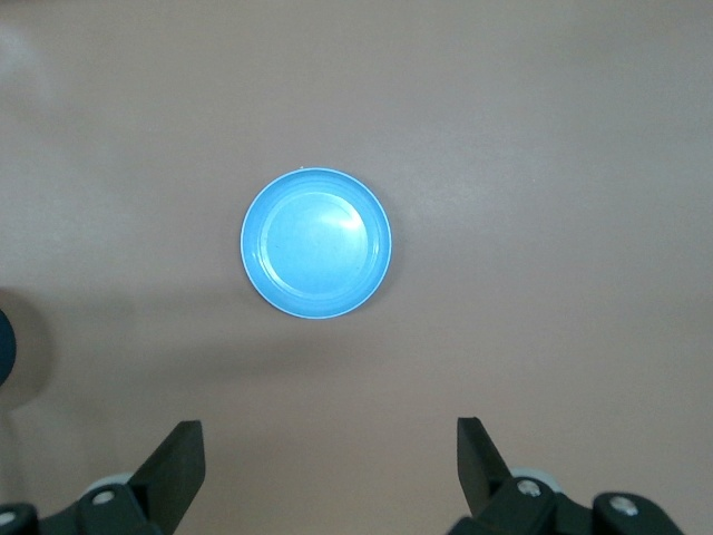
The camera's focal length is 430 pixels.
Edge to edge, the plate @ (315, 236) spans 19.6 cm.
